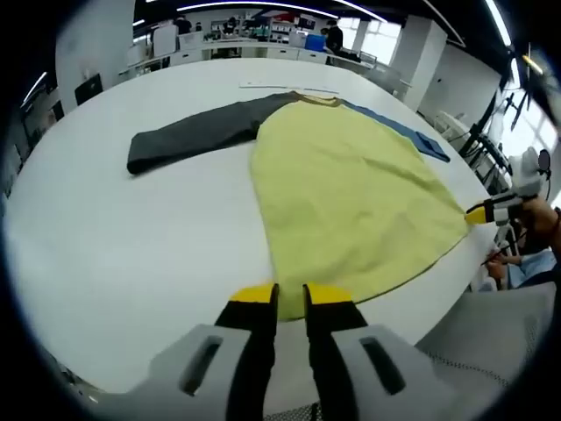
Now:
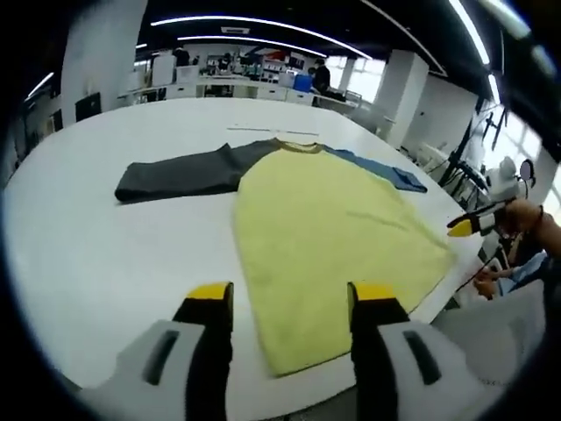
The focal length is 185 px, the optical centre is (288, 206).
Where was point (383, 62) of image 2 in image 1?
[399, 26]
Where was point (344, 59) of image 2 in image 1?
[357, 20]
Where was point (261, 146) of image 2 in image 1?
[279, 98]
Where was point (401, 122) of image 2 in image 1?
[418, 87]
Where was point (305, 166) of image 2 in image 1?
[326, 121]
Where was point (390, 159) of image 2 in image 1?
[411, 121]
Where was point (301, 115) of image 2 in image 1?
[316, 73]
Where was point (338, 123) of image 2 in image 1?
[355, 81]
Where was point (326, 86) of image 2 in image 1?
[339, 46]
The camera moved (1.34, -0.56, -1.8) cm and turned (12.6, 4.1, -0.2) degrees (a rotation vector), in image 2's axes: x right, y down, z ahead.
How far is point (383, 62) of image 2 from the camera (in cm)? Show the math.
In image 1: (399, 26)
Lens distortion: too large to triangulate
Depth by eye ~ 368.1 cm
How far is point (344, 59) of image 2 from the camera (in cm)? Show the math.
In image 1: (357, 20)
Lens distortion: too large to triangulate
Depth by eye ~ 486.1 cm
